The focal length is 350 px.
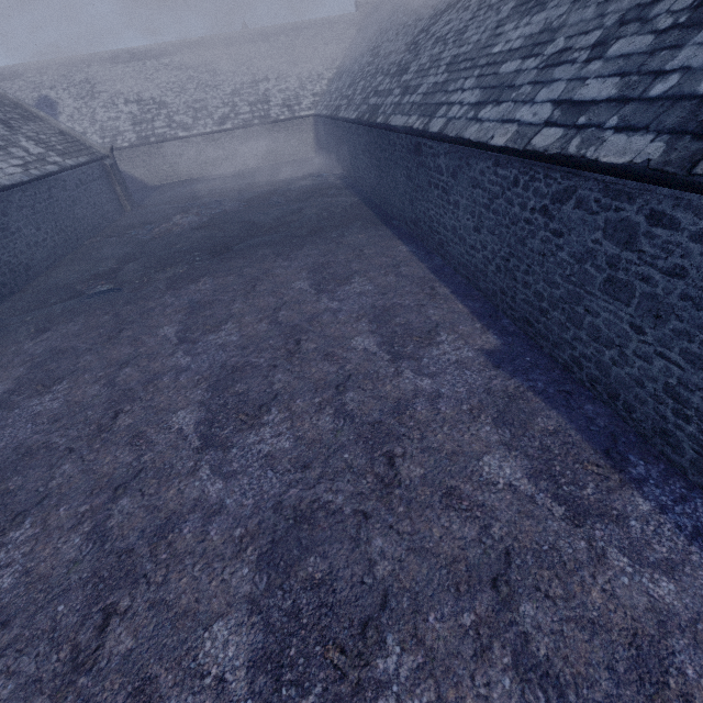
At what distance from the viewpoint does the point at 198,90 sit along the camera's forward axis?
2781 cm

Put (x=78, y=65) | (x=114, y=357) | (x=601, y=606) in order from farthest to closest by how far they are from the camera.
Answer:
(x=78, y=65)
(x=114, y=357)
(x=601, y=606)

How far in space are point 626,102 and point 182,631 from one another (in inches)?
278

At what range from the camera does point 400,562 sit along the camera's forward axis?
3508 millimetres

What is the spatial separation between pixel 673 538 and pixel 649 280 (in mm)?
2559

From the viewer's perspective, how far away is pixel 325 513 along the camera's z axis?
4.03 metres

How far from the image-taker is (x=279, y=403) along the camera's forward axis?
5617mm

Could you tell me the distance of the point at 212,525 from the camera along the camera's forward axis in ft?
13.5

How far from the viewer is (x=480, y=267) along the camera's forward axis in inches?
285

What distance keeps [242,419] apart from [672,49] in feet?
22.3

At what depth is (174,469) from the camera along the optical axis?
15.9ft

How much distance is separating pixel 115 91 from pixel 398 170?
97.4ft

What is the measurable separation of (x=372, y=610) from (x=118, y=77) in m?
39.2

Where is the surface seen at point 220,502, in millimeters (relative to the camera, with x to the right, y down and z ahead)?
(-1618, 1861, 4332)

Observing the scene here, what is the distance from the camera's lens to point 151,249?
13.6m

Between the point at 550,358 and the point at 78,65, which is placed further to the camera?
the point at 78,65

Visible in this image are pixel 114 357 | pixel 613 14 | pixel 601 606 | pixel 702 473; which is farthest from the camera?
pixel 114 357

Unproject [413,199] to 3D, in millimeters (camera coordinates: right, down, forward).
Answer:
(1807, -4430, 10234)

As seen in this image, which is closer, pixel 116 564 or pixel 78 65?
pixel 116 564

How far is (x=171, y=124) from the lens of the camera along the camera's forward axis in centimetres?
2697

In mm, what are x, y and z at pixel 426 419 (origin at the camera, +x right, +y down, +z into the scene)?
(1059, 950, 4945)

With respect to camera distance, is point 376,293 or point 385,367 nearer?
point 385,367

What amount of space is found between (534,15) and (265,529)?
9.39m
